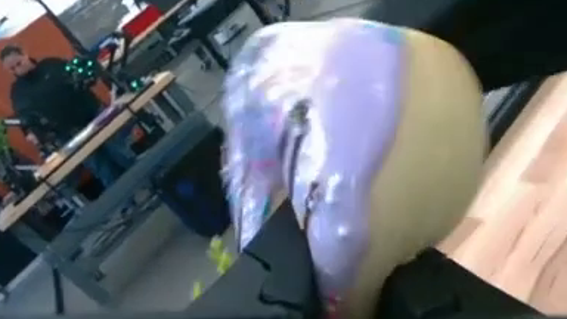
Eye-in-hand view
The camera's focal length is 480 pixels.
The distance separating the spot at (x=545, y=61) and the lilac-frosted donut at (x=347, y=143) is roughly 0.04 meters.
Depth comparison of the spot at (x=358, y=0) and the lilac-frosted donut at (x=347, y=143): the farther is the spot at (x=358, y=0).
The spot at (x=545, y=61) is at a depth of 0.08 meters.
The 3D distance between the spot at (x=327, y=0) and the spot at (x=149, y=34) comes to 2.02 meters.
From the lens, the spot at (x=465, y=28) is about 0.08 meters away.
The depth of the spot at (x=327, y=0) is 4.89 meters.
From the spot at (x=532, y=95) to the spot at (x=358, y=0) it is 3.92 meters.
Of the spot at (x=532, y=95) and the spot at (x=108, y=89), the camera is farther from the spot at (x=108, y=89).
